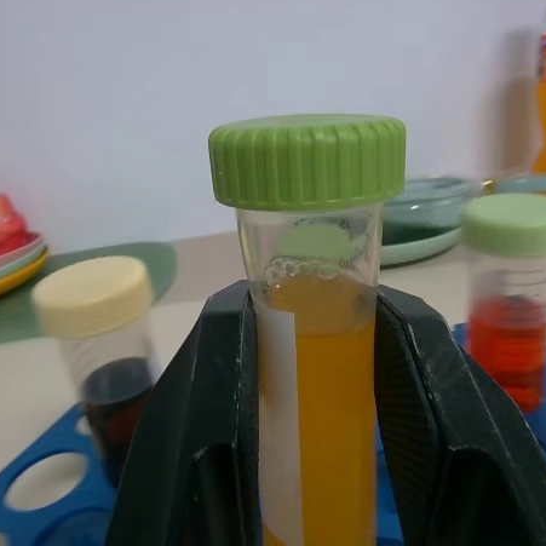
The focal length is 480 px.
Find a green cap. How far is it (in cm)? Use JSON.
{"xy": [300, 161], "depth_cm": 6.8}
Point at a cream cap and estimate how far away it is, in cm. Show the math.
Position in the image: (91, 297)
Endpoints: (37, 313), (150, 279)
Size in pixels = sqrt((150 - 37)^2 + (313 - 279)^2) = 118 px
Real size ≈ 3.6 cm
Distance from the camera = focal length * real size / size in pixels = 480 * 3.6 / 118 = 14.6 cm
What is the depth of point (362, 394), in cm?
8.6
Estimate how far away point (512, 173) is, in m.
0.606
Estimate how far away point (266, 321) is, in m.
0.083
